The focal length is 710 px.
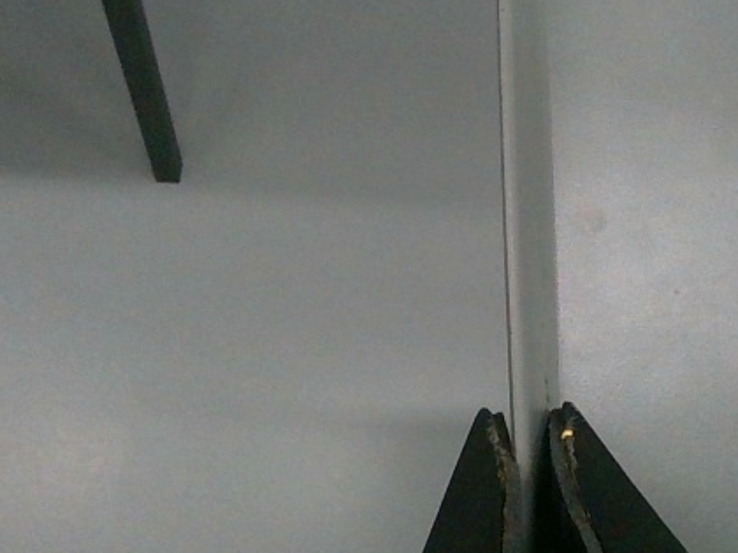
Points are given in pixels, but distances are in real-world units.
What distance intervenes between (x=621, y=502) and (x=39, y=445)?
0.989 meters

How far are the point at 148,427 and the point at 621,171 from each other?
3.007 feet

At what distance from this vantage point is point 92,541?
35.21 inches

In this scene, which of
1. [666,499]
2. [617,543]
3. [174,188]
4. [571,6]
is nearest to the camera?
[617,543]

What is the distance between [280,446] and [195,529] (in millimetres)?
138

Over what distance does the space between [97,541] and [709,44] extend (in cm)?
93.7

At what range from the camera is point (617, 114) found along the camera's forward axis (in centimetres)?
11.6

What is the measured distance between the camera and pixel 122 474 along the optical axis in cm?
92.4

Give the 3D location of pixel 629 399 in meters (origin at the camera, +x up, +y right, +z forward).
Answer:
(-0.019, 0.039, 0.103)

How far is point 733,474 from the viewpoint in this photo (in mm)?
99

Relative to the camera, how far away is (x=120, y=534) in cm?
89.7

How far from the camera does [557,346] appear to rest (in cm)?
10.8

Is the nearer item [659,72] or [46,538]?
[659,72]

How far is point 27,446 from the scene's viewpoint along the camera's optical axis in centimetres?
94.1

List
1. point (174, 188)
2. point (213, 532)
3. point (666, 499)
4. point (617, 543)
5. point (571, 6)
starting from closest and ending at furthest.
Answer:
point (617, 543), point (666, 499), point (571, 6), point (213, 532), point (174, 188)

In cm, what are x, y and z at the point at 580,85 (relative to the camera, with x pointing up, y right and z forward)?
(3.3, 3.6, 11.7)

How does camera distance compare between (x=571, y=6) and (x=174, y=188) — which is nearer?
(x=571, y=6)

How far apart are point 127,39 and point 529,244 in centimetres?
92.0

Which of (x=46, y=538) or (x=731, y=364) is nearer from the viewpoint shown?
(x=731, y=364)

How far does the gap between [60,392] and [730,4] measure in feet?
3.220

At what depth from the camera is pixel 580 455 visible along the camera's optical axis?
0.081 metres

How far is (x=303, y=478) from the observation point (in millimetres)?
914

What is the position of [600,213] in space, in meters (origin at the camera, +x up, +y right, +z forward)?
(0.010, 0.038, 0.111)
